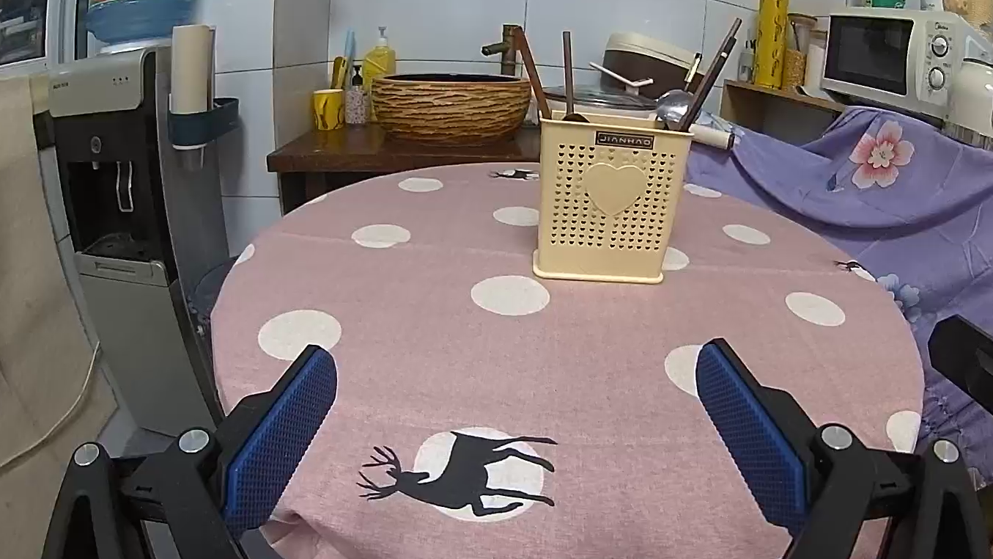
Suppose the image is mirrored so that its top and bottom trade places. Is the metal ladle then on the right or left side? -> right
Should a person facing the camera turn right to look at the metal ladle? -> no
